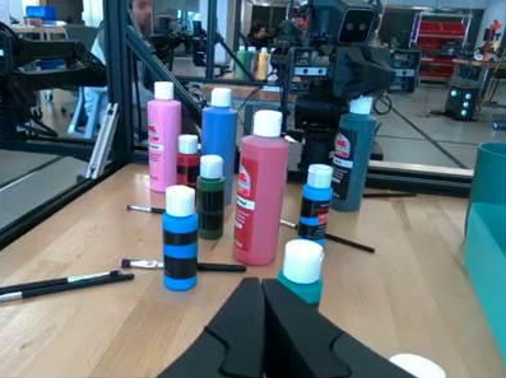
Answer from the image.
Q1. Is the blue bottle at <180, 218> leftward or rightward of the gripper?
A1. Left.

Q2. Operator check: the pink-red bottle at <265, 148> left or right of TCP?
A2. Right, no doubt.

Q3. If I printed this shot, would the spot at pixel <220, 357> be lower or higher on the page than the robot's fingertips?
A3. The spot at pixel <220, 357> is lower in the shot.

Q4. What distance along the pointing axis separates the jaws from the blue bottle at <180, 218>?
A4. That'd be 10.4 inches.

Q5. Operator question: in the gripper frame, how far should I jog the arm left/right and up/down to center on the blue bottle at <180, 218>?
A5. It's 2.1 inches left and 2.8 inches down.

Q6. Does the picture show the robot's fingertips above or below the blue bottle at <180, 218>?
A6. In the picture, the robot's fingertips are below the blue bottle at <180, 218>.

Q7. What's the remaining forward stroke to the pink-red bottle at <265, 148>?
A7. Around 12.1 inches forward.

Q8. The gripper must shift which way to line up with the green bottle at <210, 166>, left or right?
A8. Easy: left.

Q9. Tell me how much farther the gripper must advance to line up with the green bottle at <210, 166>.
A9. About 15.0 inches.

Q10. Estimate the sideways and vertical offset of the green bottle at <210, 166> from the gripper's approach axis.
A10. You'd move 1.1 inches left and 1.9 inches down.

